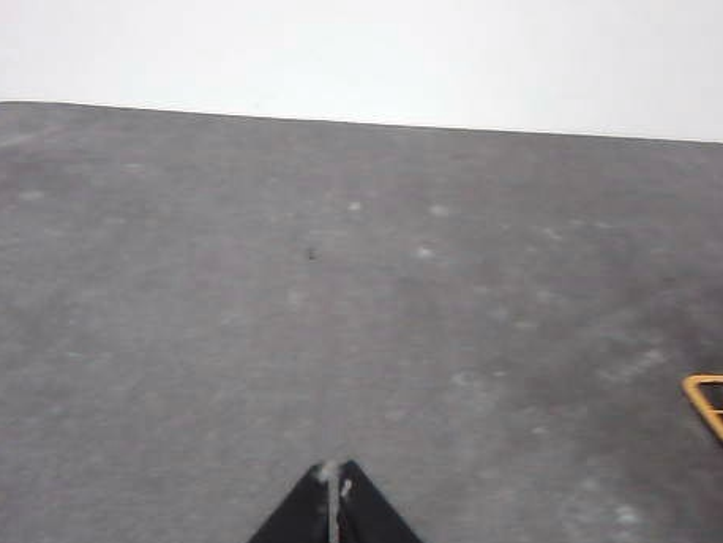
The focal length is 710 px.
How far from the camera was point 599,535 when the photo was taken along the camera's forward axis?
0.932 feet

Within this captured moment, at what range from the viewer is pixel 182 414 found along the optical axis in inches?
12.87

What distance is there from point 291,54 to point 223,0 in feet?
0.246

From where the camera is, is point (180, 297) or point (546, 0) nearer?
point (180, 297)

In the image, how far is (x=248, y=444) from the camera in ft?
1.027

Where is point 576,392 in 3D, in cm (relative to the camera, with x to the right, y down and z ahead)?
(10.8, 6.1, 36.4)

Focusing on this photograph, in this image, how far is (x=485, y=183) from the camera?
602 millimetres

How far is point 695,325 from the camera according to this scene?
16.83 inches

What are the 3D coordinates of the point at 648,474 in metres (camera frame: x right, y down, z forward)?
(0.126, 0.089, 0.317)

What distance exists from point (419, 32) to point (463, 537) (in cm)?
51.1

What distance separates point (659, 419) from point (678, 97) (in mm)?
455

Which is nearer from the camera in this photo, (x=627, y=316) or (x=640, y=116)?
(x=627, y=316)

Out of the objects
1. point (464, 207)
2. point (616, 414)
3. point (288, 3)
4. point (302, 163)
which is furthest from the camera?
point (288, 3)

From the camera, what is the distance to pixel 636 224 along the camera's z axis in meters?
0.547

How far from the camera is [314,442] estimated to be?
31.7 centimetres

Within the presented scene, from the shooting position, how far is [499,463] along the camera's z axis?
12.41 inches

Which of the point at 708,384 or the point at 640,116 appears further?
the point at 640,116

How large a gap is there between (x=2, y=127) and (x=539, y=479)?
56.6cm

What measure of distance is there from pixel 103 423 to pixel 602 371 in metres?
0.252

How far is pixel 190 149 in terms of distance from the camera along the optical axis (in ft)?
2.063

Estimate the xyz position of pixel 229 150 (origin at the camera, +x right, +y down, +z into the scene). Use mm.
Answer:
(-116, -106, 631)

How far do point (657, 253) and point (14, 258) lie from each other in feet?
1.397

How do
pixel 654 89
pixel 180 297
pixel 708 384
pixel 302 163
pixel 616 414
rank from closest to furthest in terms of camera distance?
pixel 616 414
pixel 708 384
pixel 180 297
pixel 302 163
pixel 654 89
